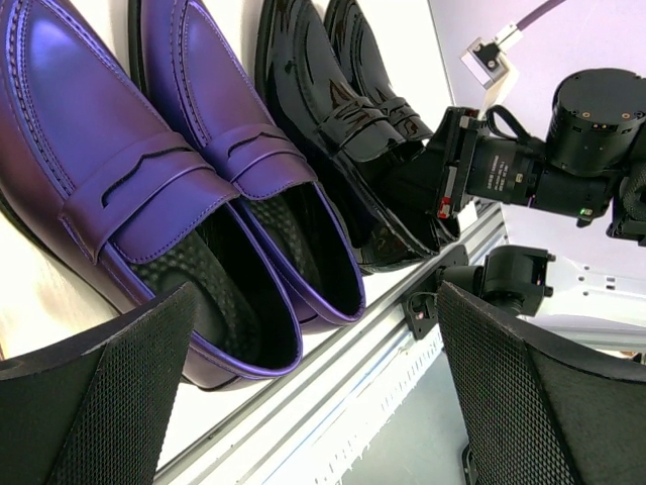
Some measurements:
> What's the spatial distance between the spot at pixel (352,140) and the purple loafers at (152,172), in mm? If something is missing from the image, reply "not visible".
Close to 189 mm.
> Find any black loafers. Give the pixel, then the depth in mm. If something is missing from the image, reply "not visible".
(343,112), 360 mm
